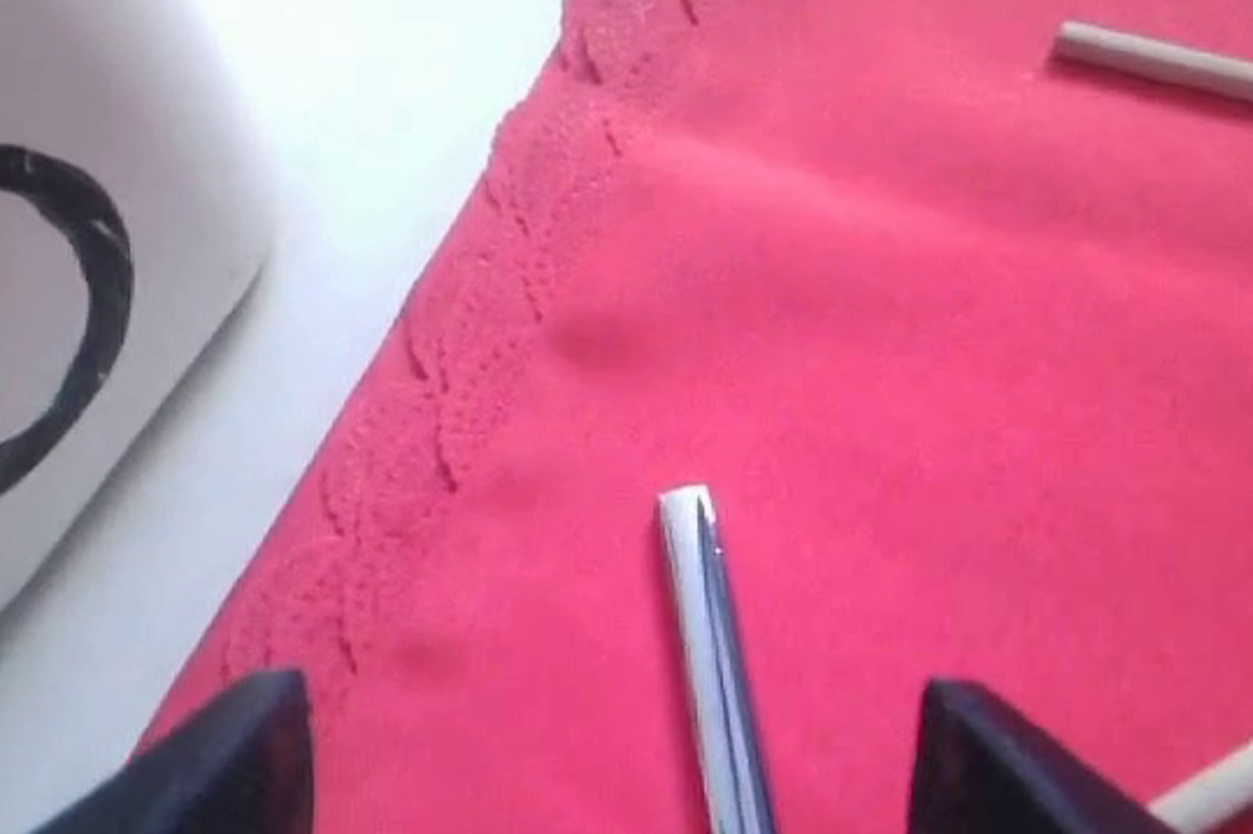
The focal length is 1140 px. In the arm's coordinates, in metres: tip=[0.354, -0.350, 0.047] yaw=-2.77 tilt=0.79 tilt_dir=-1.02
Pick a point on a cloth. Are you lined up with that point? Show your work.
Cloth: at (991, 324)
Going straight down, the gripper lands at: (696, 825)
Offset right in the image ≈ 0.055 m
Offset up in the image ≈ 0.085 m
Image right, in the arm's axes = (cos(yaw), sin(yaw)) = (cos(-2.77), sin(-2.77)) = (-0.932, -0.363)
Image up, in the arm's axes = (-sin(yaw), cos(yaw)) = (0.363, -0.932)
Move = offset right · image right + offset up · image up = 0.055 · (-0.932, -0.363) + 0.085 · (0.363, -0.932) = (-0.020, -0.099) m
Target = tip + move = (0.354, -0.350) + (-0.020, -0.099) = (0.334, -0.449) m
Distance to move = √((-0.020)² + (-0.099)²) = 0.101 m
Lined up (within 0.02 m)? 0.101 ≥ 0.02, so no
